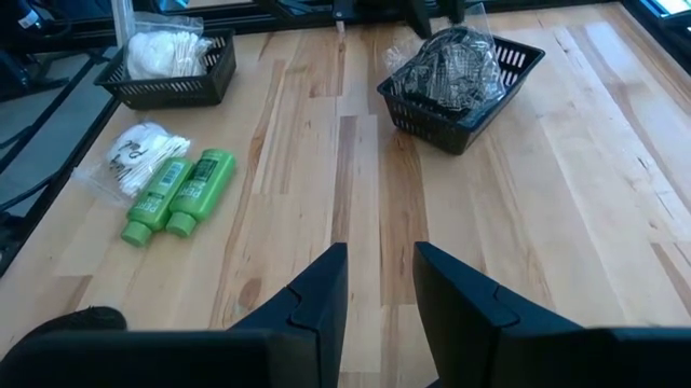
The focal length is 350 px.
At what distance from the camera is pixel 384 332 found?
26.3 centimetres

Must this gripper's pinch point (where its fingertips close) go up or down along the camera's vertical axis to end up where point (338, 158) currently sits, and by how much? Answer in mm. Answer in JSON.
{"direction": "up", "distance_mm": 57}

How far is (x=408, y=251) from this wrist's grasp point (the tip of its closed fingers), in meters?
0.199

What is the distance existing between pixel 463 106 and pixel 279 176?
7.86 inches

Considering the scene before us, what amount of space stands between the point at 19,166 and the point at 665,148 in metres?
2.302

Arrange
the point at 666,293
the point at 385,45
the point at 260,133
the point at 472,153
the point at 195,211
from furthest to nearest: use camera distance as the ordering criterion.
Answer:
the point at 385,45 → the point at 260,133 → the point at 472,153 → the point at 195,211 → the point at 666,293

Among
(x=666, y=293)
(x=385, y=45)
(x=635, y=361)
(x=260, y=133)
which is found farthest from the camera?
(x=385, y=45)

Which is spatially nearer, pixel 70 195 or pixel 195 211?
pixel 195 211

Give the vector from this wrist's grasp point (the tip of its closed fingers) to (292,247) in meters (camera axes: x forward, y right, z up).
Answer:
(0.207, -0.065, -0.029)

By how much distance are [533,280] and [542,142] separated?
0.520ft

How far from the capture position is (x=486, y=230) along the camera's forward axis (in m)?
0.307

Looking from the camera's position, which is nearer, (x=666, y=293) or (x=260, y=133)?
(x=666, y=293)

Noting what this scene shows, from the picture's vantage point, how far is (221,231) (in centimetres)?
33.5

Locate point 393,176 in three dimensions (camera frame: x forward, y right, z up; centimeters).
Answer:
(35.5, 4.2, 1.8)

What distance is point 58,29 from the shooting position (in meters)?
0.606

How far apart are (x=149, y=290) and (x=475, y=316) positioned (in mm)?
319

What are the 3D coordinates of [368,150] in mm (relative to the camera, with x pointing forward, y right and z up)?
(381, 18, 48)

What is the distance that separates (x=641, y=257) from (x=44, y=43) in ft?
2.911

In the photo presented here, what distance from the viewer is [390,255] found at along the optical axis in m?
0.301

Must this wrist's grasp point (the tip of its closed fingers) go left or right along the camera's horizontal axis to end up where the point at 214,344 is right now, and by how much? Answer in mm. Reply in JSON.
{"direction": "left", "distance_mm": 24}

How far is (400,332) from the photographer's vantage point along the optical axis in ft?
0.860

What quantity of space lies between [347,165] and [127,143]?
0.810 ft

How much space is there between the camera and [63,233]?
353 millimetres

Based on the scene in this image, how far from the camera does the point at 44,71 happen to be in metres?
2.303

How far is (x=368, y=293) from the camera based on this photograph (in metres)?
0.283

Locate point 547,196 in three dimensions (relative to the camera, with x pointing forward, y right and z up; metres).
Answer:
(0.322, 0.180, -0.002)

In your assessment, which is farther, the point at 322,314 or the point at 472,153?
the point at 472,153
